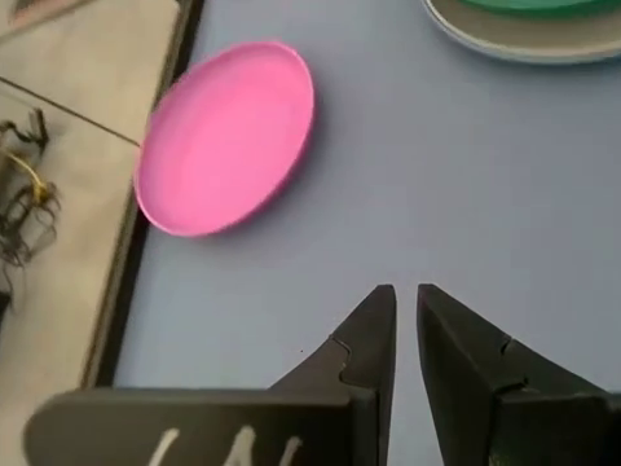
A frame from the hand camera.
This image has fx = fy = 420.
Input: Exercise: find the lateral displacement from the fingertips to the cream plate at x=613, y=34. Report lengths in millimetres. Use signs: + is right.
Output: 142
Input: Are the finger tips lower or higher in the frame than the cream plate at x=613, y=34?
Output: lower
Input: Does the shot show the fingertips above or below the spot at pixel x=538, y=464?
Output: above
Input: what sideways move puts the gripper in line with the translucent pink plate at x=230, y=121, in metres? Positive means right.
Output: -0.144
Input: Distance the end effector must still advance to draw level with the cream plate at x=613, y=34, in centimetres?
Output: 19.0
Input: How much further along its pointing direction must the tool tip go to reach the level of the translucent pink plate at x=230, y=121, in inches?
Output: 12.6
